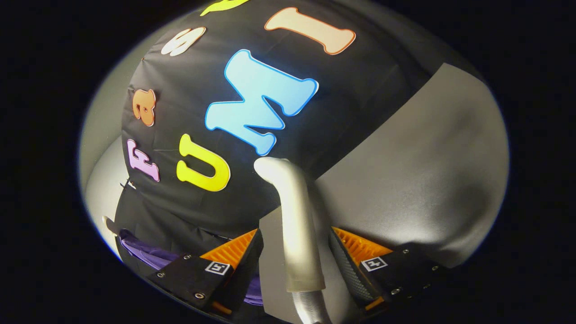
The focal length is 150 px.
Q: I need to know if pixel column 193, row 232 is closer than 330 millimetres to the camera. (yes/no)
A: no
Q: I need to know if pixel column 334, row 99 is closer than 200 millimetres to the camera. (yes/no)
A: no
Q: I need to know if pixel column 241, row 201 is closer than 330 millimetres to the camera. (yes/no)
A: no
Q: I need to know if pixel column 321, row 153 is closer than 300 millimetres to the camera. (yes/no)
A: no
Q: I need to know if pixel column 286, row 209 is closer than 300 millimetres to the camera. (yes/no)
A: yes
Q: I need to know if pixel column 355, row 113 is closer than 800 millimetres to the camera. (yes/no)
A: yes
